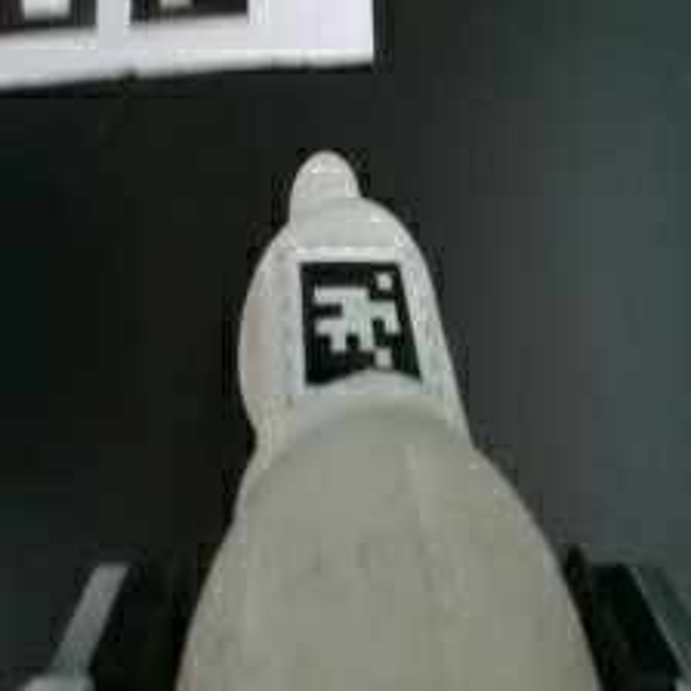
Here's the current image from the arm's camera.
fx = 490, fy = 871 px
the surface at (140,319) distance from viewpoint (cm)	19
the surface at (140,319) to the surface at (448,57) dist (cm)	14
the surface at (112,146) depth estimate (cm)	19
